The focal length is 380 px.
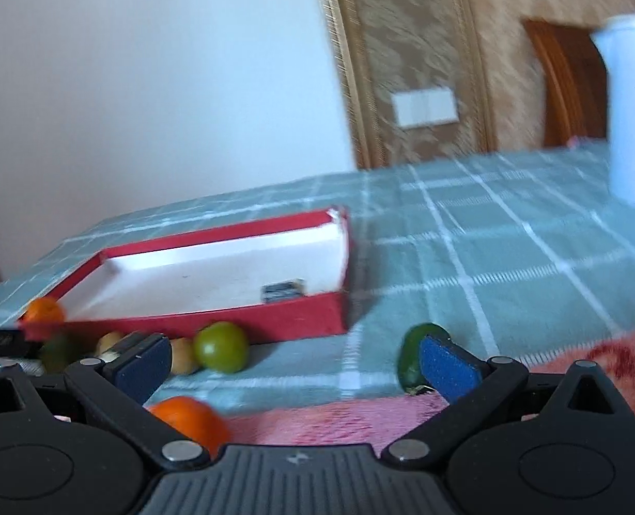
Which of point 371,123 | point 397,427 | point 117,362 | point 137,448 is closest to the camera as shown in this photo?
point 137,448

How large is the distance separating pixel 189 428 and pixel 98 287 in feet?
1.12

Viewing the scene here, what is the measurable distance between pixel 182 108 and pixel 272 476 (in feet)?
3.39

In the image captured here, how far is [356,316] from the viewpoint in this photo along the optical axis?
0.28 m

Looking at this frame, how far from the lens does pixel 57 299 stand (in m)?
0.35

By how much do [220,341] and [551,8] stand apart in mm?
1381

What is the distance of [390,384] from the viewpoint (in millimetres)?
208

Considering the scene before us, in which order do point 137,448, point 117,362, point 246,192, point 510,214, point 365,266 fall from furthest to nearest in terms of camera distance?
1. point 246,192
2. point 510,214
3. point 365,266
4. point 117,362
5. point 137,448

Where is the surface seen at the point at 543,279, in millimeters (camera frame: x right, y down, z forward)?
(179, 19, 268)

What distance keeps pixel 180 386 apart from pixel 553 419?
0.23 m

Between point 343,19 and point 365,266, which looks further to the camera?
point 343,19

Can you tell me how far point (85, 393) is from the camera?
0.07 m

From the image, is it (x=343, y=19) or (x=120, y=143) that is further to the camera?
(x=120, y=143)

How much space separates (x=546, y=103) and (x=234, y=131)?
3.022ft

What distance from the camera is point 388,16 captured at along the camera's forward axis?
829 millimetres

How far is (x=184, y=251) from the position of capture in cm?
43.9

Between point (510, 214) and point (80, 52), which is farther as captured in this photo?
point (80, 52)

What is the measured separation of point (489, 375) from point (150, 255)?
0.44 meters

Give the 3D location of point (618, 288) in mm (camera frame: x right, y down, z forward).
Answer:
(229, 26, 227)

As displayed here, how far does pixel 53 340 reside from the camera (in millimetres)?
259

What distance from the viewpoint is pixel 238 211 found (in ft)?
2.07

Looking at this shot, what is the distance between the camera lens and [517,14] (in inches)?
35.59

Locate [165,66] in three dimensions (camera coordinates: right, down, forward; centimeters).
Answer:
(-39.9, -50.5, 88.0)
